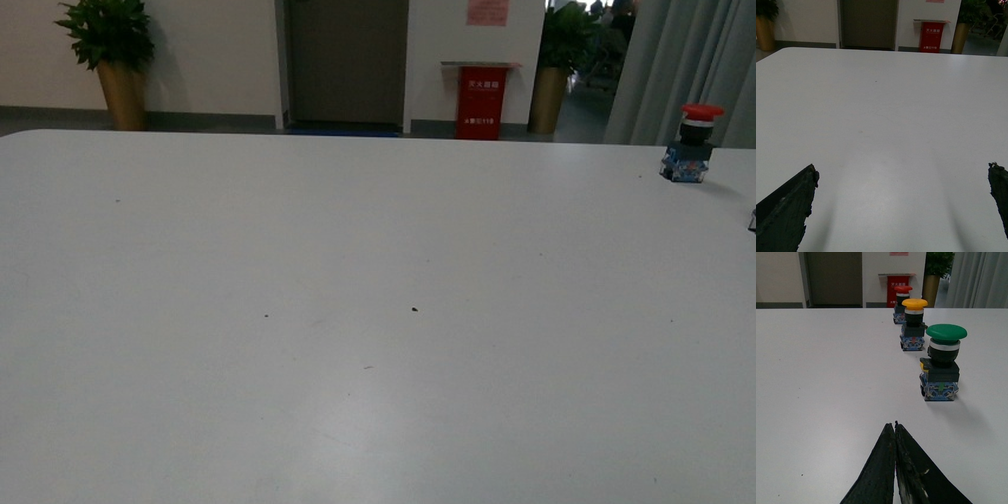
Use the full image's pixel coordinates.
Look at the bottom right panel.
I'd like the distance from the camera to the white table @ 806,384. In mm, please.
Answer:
Looks like 274 millimeters.
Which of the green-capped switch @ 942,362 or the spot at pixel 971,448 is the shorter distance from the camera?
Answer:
The spot at pixel 971,448, it seems.
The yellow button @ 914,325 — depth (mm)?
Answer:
It's about 340 millimeters away.
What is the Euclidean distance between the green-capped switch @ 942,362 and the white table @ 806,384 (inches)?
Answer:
Best guess: 6.7 inches.
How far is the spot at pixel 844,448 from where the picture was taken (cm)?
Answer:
Its depth is about 18.8 centimeters.
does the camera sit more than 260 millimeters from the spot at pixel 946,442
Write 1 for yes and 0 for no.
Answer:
0
